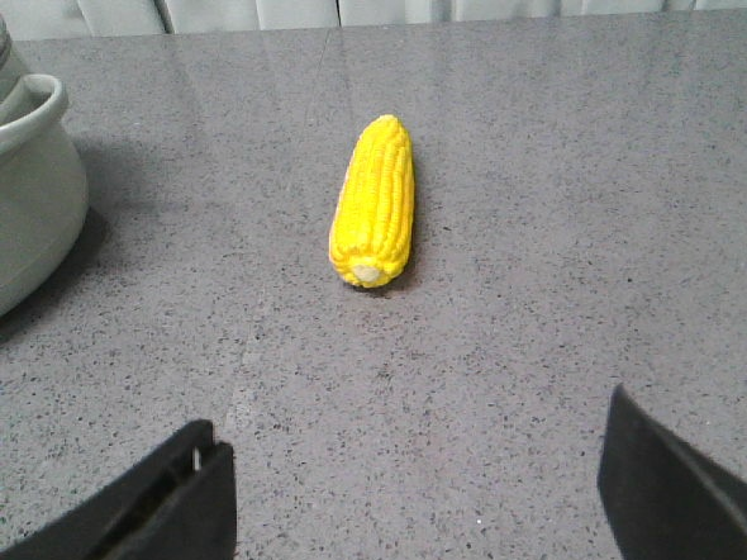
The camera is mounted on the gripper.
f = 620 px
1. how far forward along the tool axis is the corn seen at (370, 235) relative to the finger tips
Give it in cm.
That'd be 26.7 centimetres.
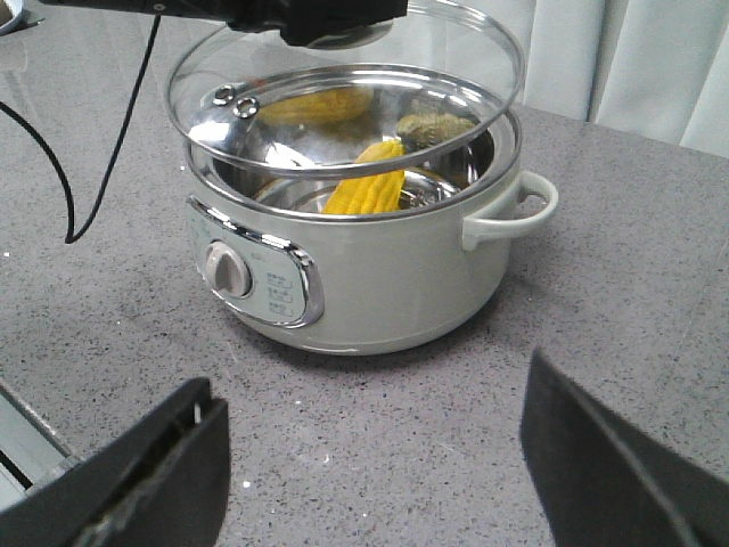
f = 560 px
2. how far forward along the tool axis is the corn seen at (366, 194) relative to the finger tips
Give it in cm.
That'd be 31.9 centimetres.
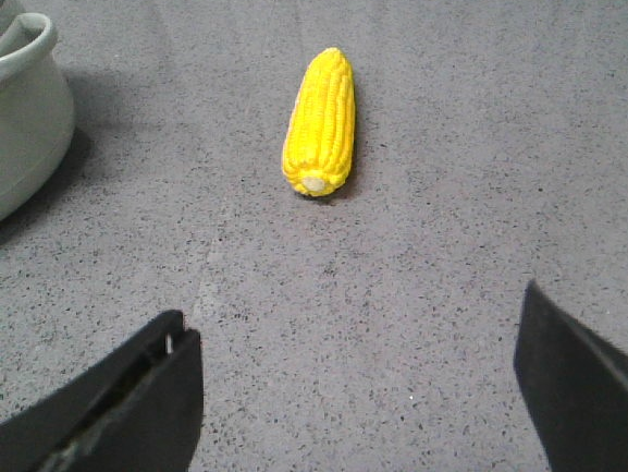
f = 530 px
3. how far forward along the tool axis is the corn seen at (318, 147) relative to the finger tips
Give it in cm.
That'd be 26.9 centimetres.
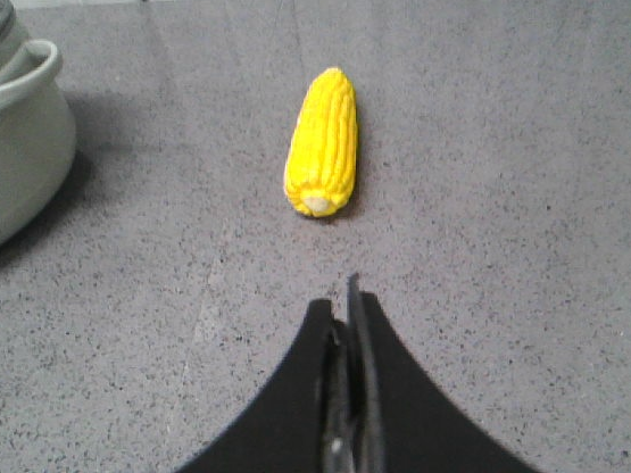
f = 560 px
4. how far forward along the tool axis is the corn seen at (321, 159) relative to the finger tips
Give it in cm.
That'd be 28.2 centimetres.
